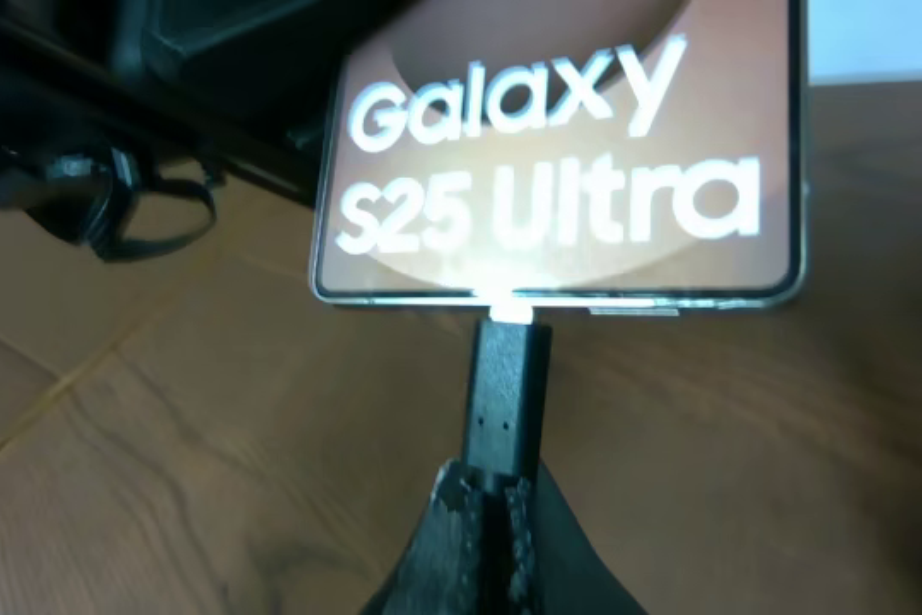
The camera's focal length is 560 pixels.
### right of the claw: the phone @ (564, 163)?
Yes.

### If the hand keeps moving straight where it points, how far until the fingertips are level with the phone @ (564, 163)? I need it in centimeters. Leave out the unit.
1.2

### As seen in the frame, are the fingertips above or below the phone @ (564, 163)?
Below.

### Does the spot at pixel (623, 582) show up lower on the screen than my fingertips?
Yes.

